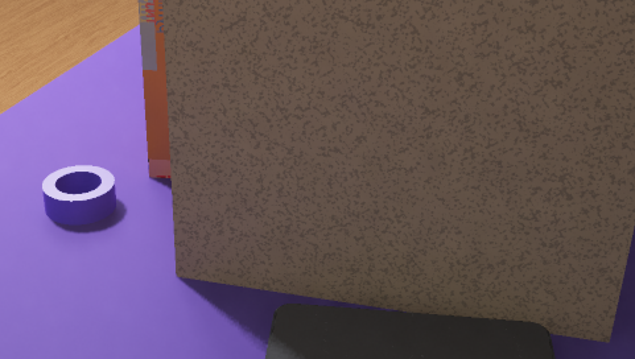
nearer to lens (point x=631, y=259 / point x=359, y=13): point x=359, y=13
Distance (point x=631, y=170, point x=464, y=353): 13.2 cm
d(point x=367, y=194, point x=375, y=168): 1.8 cm
point x=464, y=353 observed depth: 53.7 cm
camera-to-point x=367, y=194 distance: 54.8 cm
point x=375, y=168 depth estimate: 53.8 cm
depth at point x=563, y=320: 56.1 cm
